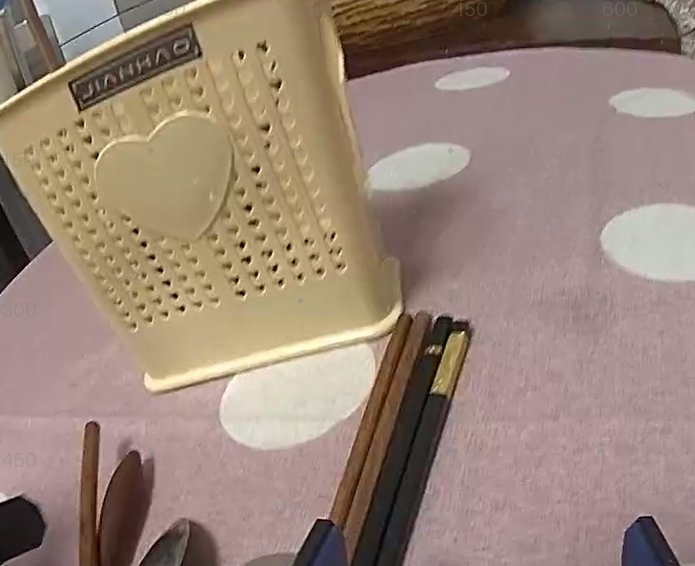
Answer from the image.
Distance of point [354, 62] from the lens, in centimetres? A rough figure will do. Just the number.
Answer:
74
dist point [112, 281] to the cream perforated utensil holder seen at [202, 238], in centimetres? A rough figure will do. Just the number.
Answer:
5
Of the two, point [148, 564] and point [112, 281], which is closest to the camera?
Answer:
point [148, 564]
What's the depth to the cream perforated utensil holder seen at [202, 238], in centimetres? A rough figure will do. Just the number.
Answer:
23
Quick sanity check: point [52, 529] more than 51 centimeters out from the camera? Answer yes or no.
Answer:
No.
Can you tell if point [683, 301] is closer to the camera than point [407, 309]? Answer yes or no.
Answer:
Yes.
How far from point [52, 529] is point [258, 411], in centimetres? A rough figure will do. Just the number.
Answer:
11
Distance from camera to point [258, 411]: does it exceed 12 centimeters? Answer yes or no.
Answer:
Yes.
